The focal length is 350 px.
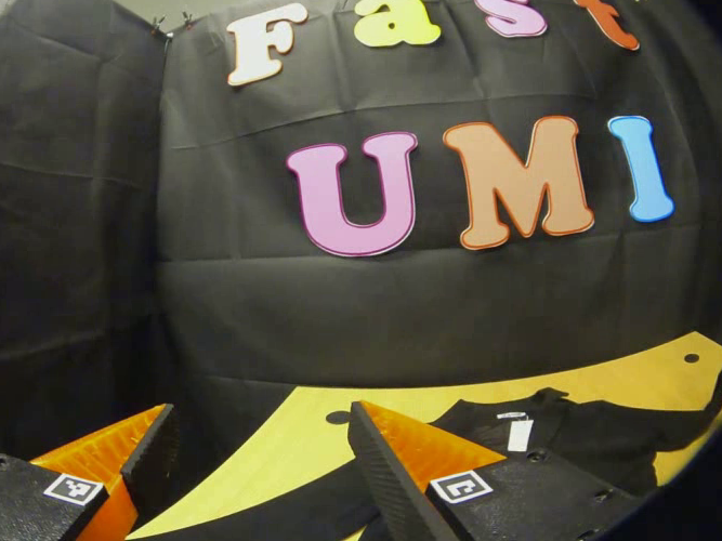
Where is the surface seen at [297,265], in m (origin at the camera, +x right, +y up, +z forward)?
(-0.142, 0.012, 0.756)

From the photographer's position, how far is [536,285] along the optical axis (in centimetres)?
67.6

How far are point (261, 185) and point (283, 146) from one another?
0.12 metres

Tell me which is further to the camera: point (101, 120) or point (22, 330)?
point (101, 120)

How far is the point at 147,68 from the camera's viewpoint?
2.446 feet

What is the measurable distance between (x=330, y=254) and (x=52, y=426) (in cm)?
71.0

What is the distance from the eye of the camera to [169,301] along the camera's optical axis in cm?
82.7

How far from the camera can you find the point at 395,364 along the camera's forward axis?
737 mm

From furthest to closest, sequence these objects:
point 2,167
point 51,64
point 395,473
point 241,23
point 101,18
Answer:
point 241,23, point 101,18, point 51,64, point 2,167, point 395,473

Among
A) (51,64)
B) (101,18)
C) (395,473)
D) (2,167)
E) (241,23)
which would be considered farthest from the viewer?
(241,23)

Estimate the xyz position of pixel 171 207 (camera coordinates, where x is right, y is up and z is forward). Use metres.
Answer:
(-0.523, 0.199, 0.832)

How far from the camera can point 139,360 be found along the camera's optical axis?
26.61 inches

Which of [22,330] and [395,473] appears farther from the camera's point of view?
[22,330]

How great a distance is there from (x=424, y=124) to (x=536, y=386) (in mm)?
681

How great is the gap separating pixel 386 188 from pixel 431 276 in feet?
0.75

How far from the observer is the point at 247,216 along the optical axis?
786 millimetres

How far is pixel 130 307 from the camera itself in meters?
0.67

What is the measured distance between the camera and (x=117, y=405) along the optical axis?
57.0cm

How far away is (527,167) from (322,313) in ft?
1.91

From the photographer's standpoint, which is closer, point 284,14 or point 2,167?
point 2,167

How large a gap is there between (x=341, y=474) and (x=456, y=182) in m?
0.63

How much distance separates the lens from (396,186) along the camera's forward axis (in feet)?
2.33

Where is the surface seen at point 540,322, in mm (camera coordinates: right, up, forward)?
(406, -135, 679)
